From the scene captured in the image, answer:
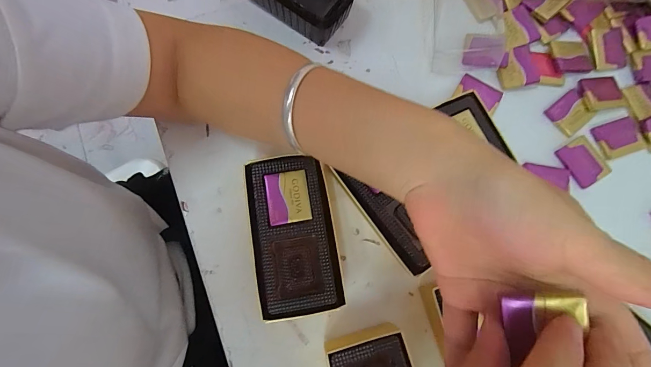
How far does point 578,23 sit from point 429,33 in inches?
5.75

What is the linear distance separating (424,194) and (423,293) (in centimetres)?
13.5

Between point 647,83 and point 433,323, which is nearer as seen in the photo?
point 433,323

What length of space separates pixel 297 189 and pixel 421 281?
126mm

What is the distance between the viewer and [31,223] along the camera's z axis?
0.185 meters

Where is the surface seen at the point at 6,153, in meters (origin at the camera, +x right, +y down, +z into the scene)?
(-0.178, -0.017, 0.178)

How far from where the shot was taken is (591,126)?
292 mm

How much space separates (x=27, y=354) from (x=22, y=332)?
0.47 inches

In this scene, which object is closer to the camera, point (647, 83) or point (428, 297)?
point (428, 297)

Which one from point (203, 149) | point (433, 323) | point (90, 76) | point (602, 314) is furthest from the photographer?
point (203, 149)

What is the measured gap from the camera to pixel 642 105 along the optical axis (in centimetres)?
29.8

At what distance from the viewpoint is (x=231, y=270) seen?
25.7cm

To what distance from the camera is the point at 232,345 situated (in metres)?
0.243

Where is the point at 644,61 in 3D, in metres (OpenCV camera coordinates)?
(0.304, -0.116, 0.303)

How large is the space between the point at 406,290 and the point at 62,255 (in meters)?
0.241

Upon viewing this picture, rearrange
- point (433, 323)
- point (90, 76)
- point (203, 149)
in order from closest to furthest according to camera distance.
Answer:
point (90, 76) < point (433, 323) < point (203, 149)

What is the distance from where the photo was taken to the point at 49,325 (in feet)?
0.613

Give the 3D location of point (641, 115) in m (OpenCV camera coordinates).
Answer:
(0.293, -0.063, 0.295)

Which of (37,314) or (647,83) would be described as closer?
(37,314)

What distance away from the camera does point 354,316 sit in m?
0.250

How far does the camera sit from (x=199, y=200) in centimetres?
26.8

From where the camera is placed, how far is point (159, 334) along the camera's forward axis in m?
0.283

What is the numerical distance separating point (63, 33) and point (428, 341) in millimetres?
311
